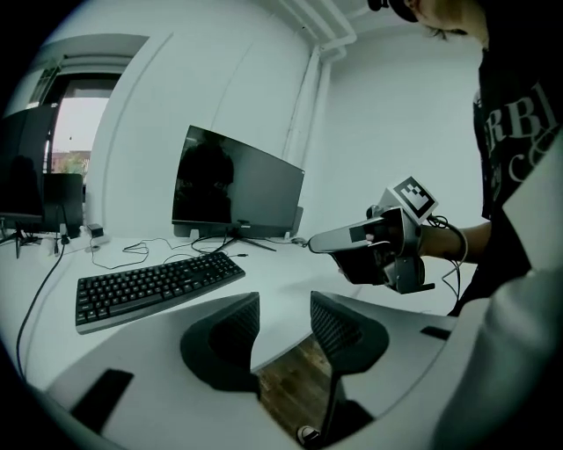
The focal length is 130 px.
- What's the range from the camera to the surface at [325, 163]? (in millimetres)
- It's roughly 1043 millimetres from the lens.
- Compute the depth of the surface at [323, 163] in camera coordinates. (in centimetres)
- I'd estimate 105.9 centimetres.
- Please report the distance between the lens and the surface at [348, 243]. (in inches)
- About 6.2 inches.
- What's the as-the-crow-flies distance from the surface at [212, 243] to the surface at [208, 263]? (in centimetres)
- Just about 25.7 centimetres.
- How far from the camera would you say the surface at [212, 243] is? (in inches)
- Estimated at 23.5 inches.
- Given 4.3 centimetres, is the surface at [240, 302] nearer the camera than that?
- No
